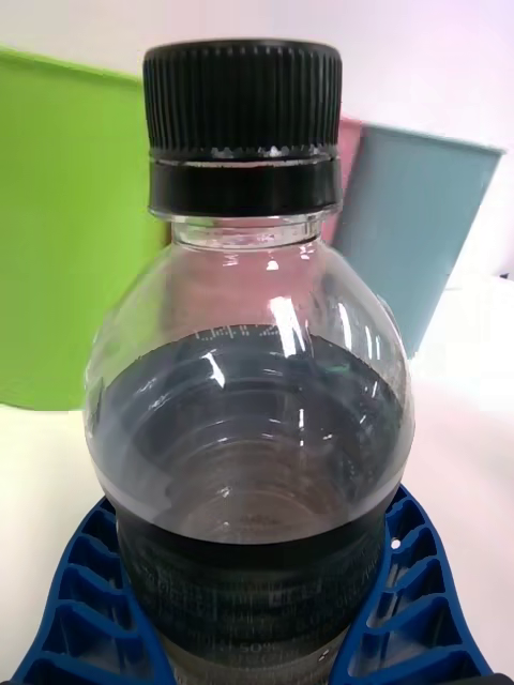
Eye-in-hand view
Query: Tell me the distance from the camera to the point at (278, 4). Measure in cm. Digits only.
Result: 39.3
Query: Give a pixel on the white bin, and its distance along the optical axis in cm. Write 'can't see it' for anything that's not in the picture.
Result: can't see it
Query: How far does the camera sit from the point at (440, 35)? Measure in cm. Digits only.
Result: 49.4
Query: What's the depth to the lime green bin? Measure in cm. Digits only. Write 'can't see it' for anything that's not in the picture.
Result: 24.1
